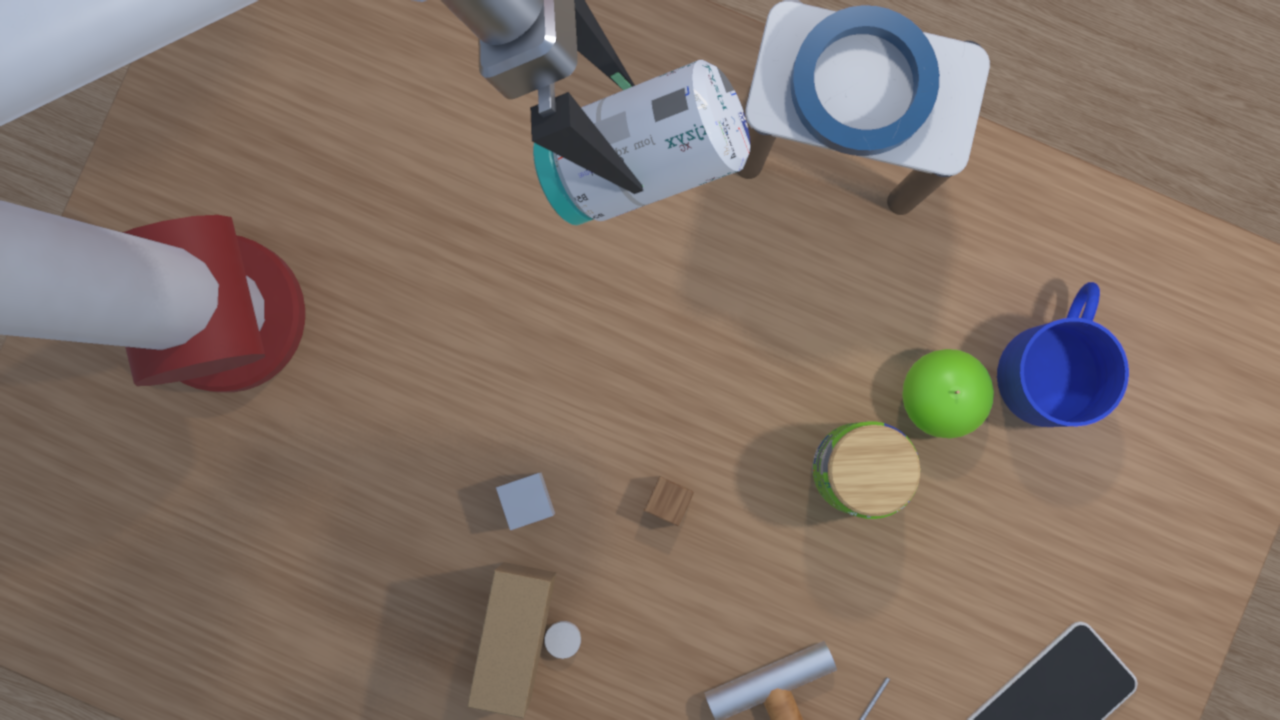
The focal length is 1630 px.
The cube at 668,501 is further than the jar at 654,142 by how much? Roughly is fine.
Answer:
0.3 m
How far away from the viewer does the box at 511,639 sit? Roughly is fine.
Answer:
1.3 m
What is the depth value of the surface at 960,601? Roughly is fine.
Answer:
1.4 m
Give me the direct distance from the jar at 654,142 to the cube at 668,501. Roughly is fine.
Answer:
0.4 m
